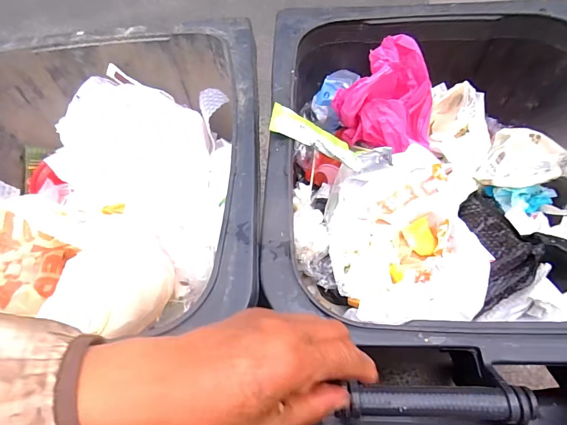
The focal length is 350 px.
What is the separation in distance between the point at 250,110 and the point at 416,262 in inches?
13.42

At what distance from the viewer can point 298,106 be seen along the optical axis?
73.5 centimetres

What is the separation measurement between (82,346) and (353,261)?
419 millimetres

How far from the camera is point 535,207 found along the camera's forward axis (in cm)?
57.7

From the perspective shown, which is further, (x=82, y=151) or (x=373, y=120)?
(x=82, y=151)

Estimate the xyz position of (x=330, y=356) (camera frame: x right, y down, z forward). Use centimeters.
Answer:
(2.7, 8.2, 20.1)

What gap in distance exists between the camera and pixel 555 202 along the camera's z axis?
58.3cm

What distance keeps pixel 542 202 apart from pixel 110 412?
0.657 meters

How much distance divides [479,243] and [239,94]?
42.7cm

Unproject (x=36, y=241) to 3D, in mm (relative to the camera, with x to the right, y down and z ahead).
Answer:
(-337, 40, 485)

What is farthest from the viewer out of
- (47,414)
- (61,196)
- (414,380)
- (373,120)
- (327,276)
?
(414,380)

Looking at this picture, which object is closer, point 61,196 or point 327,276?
point 327,276

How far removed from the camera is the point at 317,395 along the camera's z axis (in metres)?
0.217

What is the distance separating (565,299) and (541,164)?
0.222 metres

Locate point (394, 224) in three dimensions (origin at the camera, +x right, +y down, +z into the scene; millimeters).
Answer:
(176, 19, 561)

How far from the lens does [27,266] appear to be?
0.570 meters

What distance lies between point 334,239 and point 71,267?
0.372 m

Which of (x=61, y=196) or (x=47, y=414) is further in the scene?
(x=61, y=196)

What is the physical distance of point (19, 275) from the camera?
558mm

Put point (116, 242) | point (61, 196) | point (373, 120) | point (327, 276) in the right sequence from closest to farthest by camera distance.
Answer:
point (116, 242)
point (327, 276)
point (373, 120)
point (61, 196)

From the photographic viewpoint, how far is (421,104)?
604 millimetres

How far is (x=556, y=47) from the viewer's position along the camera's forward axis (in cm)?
60.5

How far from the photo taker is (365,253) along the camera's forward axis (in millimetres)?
560
